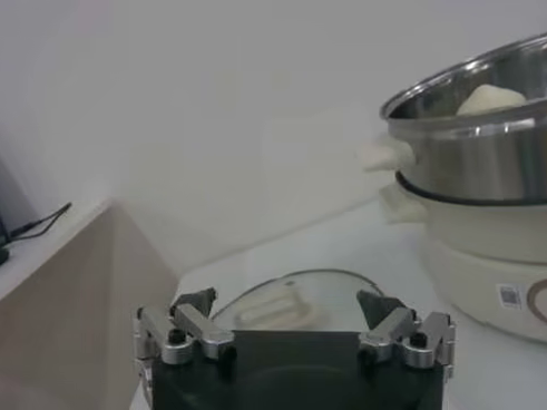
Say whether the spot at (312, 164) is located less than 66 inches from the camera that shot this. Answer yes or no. Yes.
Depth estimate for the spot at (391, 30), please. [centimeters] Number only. 60.6
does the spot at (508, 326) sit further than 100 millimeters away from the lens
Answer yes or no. Yes.
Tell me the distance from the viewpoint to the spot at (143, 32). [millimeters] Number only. 616
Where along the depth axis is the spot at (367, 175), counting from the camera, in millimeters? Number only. 699
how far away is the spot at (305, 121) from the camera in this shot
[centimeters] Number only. 66.6
